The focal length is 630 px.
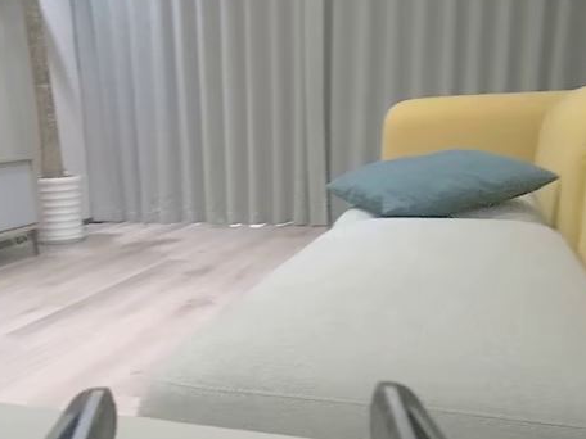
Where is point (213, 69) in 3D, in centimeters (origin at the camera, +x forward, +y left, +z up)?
(401.6, 48.2, 87.3)

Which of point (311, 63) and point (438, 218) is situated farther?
point (311, 63)

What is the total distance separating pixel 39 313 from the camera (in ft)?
7.054

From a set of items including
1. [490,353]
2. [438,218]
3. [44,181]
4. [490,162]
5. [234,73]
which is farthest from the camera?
[234,73]

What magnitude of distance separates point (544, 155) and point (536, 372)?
73.96 inches

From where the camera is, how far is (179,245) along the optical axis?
3.388 metres

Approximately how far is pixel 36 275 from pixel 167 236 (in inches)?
39.53

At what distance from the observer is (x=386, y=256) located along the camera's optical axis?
115.5 centimetres

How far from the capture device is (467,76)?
144.54 inches

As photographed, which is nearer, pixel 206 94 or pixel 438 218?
pixel 438 218

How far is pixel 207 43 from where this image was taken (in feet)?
13.151

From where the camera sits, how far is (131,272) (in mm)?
2762

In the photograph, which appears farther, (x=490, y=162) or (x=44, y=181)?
(x=44, y=181)

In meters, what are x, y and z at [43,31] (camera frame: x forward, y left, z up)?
(3.545, 1.341, 0.996)

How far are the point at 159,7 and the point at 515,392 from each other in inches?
152.49

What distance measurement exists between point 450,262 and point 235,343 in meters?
0.494

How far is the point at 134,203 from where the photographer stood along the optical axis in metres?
4.265

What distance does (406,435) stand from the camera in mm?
93

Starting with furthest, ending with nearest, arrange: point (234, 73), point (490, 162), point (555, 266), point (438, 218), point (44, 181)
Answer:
point (234, 73) → point (44, 181) → point (490, 162) → point (438, 218) → point (555, 266)

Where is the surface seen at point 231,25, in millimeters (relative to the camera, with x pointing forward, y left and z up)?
(3955, 366, 1102)

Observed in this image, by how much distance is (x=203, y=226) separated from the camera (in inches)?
158.07

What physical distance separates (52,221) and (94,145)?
37.17 inches

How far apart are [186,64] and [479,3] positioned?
165.9cm
